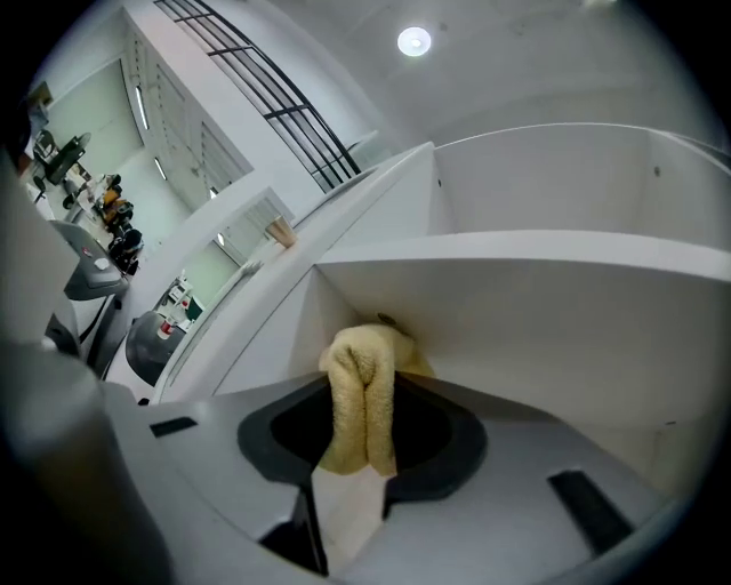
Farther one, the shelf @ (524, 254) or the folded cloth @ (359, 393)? The folded cloth, I'd say.
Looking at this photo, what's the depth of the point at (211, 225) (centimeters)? Around 102.7 cm.
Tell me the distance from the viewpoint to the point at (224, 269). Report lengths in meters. Looks like 4.706 m.
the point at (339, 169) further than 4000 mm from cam No.
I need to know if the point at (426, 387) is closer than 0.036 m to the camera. No.
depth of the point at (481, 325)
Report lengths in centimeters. Looks like 6.5 cm.
